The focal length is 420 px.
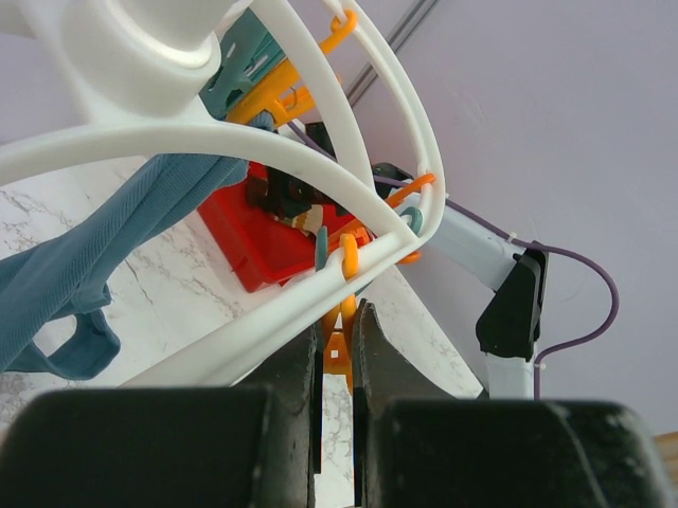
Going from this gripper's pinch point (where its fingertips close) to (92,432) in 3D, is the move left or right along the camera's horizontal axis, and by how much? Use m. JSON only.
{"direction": "left", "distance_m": 0.018}

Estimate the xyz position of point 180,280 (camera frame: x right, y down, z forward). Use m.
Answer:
(-0.233, 0.036, 0.587)

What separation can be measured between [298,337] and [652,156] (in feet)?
2.52

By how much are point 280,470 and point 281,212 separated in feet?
2.13

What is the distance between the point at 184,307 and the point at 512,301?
0.42m

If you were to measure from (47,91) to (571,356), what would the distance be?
96.3 cm

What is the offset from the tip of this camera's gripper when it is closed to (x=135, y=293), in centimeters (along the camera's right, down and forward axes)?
(-27.2, 3.1, 38.9)

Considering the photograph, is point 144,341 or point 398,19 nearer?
point 144,341

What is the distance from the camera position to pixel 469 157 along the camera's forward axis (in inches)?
32.71

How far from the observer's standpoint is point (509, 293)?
1.580 feet

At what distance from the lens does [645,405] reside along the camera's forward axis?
0.76m

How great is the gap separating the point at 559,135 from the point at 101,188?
75.2 cm

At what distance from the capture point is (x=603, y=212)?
2.352 feet

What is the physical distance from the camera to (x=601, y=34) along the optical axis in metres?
0.66

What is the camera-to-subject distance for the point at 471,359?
94.3 cm

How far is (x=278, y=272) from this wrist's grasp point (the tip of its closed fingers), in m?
0.47

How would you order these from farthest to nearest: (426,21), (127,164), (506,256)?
1. (426,21)
2. (127,164)
3. (506,256)

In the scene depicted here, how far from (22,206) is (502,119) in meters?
0.77

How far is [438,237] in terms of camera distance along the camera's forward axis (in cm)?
52.7

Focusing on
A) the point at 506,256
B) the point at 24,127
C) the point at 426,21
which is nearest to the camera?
the point at 506,256

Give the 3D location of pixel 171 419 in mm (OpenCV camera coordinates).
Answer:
(-14, 13, 33)

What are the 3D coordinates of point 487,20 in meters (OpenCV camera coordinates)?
(0.260, -0.429, 0.748)

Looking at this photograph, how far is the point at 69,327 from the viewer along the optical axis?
46.4 cm

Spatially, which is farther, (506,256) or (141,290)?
(141,290)

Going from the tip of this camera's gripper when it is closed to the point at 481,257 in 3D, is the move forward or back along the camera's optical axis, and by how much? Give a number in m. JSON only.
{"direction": "forward", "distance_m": 0.352}

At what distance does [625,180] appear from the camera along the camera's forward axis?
686 mm

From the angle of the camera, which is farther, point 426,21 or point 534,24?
point 426,21
